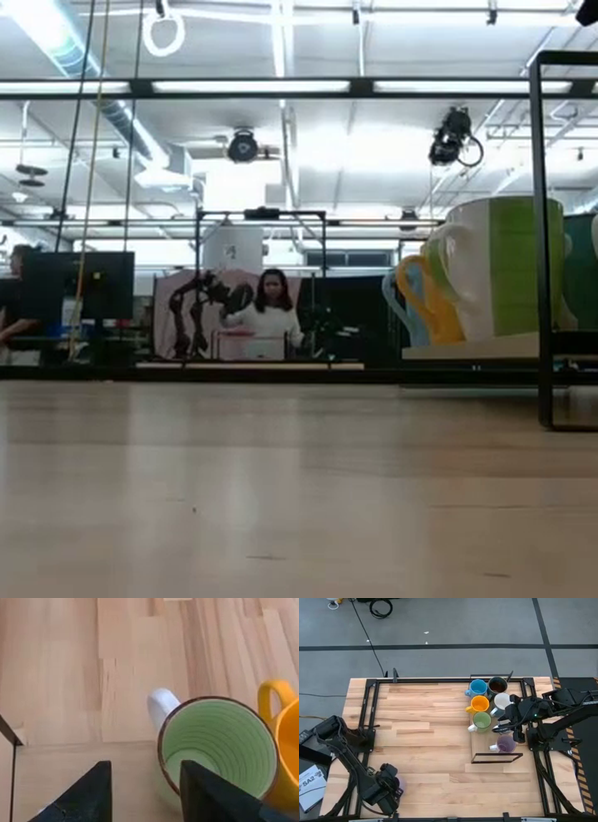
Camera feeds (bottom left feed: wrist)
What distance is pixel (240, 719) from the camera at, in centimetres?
27.3 centimetres from the camera.
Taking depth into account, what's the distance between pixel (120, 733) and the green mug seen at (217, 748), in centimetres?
12.8 centimetres
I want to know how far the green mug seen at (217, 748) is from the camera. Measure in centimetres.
Around 32.0 centimetres.
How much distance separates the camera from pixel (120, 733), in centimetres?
About 40.4 centimetres.
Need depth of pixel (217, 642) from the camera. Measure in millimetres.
472 millimetres from the camera.
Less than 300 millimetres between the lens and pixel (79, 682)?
no
